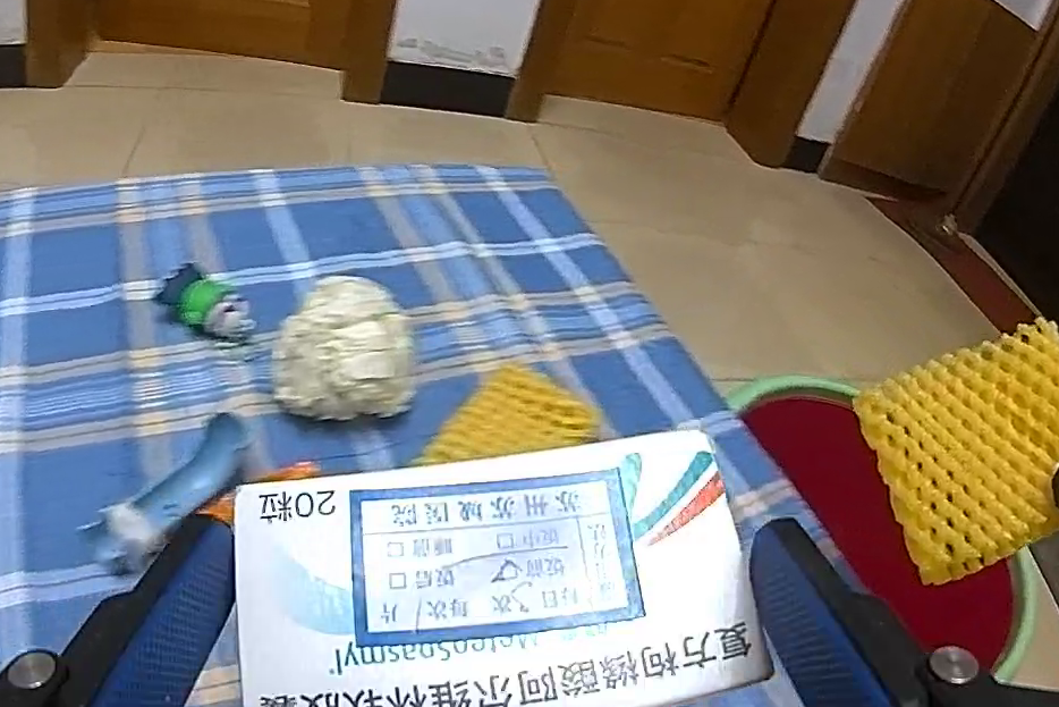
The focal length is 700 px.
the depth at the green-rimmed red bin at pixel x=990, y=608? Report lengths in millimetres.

Approximately 329 millimetres.

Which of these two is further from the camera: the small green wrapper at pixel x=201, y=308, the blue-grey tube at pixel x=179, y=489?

The small green wrapper.

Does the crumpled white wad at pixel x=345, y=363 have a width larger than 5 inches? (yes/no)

No.

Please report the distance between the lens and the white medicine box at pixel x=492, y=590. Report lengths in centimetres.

Approximately 10.7 centimetres.

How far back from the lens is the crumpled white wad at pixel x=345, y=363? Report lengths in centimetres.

Approximately 26.0 centimetres.

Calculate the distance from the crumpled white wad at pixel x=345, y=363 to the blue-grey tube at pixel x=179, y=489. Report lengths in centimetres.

Approximately 7.9 centimetres.

